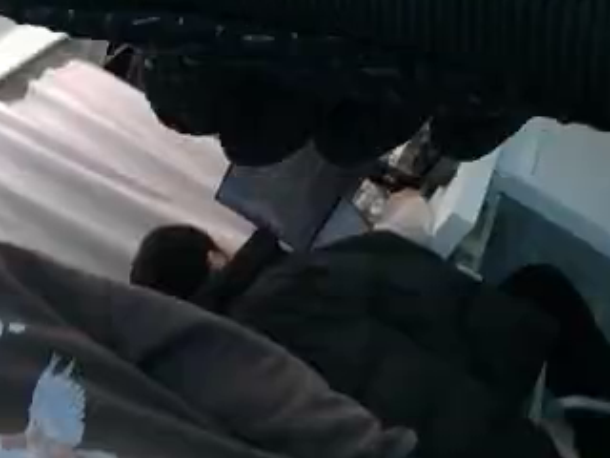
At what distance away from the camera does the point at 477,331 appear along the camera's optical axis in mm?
1365

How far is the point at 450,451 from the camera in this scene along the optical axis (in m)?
1.21

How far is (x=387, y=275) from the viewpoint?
1.39 metres

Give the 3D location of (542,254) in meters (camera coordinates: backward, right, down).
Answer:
(-1.852, 0.562, 0.062)

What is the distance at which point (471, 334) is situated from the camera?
4.452ft

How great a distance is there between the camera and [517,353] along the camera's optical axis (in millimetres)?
1379

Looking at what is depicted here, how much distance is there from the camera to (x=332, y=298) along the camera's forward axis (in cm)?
135.3

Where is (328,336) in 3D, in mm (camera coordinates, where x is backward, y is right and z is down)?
(-1299, 39, 182)

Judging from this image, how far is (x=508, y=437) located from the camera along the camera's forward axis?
124.2 centimetres

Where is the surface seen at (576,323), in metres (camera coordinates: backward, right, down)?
(-1.715, 0.596, 0.208)

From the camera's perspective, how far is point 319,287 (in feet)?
4.48

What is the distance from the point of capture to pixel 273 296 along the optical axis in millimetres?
1355
